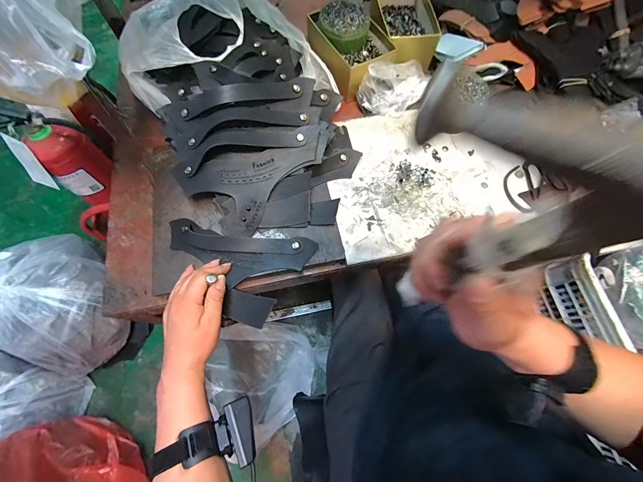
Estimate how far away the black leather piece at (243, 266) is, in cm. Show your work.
Endpoints: (170, 224), (318, 248)
Actual size ≈ 22.9 cm
Size in pixels = √((318 - 170)² + (248 - 224)²) = 150 px
Focal length ≈ 280 px
Depth = focal length × actual size / size in pixels = 280 × 22.9 / 150 = 42.7 cm
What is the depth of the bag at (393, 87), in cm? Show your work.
Endpoints: (358, 87), (425, 87)
Actual size ≈ 13.1 cm
Size in pixels = 425 - 358 = 67 px
Depth = focal length × actual size / size in pixels = 280 × 13.1 / 67 = 54.7 cm
